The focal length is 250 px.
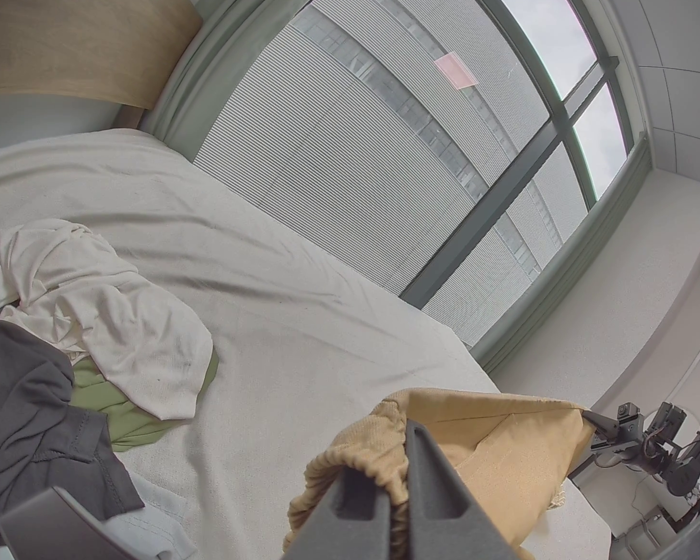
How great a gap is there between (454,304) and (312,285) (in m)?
1.122

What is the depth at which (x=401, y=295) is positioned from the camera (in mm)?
1503

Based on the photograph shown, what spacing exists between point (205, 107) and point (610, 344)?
8.711 ft

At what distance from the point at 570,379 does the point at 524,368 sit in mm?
370

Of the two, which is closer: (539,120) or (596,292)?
(539,120)

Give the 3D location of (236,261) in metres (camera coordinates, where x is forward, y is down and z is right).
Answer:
(0.532, -0.042, -0.249)

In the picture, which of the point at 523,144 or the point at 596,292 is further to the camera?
the point at 596,292

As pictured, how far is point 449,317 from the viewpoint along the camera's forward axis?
60.81 inches

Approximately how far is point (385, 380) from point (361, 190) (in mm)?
914

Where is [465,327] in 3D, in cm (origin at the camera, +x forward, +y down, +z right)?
(161.6, 33.7, 81.3)

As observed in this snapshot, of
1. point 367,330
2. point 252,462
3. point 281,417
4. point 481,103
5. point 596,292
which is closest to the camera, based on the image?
point 252,462

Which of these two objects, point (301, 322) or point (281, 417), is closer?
point (281, 417)

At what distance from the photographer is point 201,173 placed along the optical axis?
826mm

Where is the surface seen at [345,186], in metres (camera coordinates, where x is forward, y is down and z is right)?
(1.130, -0.436, -0.026)

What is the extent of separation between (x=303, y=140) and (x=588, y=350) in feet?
7.320

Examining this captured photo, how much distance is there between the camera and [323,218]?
1172 millimetres

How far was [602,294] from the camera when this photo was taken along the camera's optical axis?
130.4cm

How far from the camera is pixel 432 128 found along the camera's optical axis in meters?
1.081

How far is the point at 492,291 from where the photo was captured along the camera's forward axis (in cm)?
152.9

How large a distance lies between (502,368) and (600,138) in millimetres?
2023

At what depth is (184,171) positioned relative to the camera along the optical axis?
733 millimetres

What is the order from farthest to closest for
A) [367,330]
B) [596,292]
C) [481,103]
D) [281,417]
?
[596,292] > [481,103] > [367,330] > [281,417]

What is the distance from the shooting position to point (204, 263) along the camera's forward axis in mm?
443
